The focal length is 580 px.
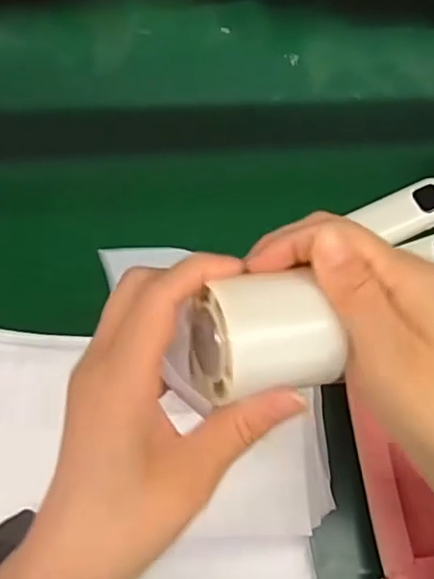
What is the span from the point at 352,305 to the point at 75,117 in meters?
0.481

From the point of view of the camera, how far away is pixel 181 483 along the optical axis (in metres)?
0.237

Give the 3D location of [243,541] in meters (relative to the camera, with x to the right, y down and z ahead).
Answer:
(0.019, 0.167, 0.406)

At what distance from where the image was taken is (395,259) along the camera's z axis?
24.2 cm

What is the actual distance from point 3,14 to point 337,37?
383mm

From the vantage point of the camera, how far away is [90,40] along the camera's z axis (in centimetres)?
65.0

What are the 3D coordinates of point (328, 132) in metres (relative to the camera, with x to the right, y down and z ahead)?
(0.111, -0.157, 0.566)

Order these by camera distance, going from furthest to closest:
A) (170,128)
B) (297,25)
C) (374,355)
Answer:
(297,25)
(170,128)
(374,355)

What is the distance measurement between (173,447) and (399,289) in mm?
110

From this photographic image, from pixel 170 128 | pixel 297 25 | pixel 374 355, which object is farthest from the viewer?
pixel 297 25

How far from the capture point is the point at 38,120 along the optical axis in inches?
24.70

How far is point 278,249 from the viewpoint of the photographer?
0.251 meters

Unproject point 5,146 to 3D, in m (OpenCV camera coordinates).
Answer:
(-0.229, -0.156, 0.625)

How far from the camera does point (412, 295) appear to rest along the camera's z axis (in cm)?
23.6

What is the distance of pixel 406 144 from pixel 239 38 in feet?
0.847

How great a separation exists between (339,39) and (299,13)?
0.065 meters

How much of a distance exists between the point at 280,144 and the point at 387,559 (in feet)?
1.231

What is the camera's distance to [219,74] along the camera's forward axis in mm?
718

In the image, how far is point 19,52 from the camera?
2.075ft

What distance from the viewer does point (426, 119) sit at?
562mm

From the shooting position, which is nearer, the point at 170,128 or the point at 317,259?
the point at 317,259

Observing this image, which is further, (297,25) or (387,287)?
(297,25)

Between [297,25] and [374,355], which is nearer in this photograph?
[374,355]
